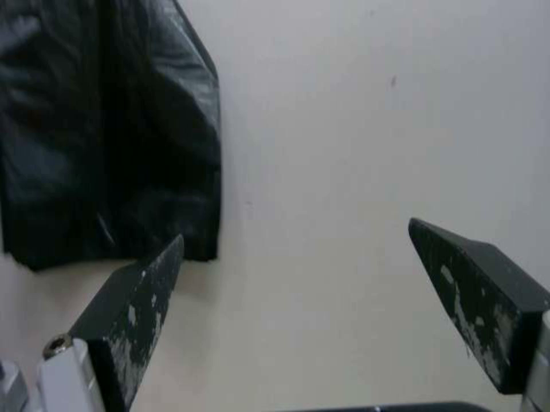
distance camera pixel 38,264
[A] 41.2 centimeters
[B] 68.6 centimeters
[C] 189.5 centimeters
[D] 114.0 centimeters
[A]
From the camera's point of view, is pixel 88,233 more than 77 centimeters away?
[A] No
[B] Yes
[A]
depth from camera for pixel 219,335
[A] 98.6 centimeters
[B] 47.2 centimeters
[B]
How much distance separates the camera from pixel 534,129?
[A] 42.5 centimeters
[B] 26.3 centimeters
[A]
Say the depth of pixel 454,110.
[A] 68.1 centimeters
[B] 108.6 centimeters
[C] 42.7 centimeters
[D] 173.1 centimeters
[C]
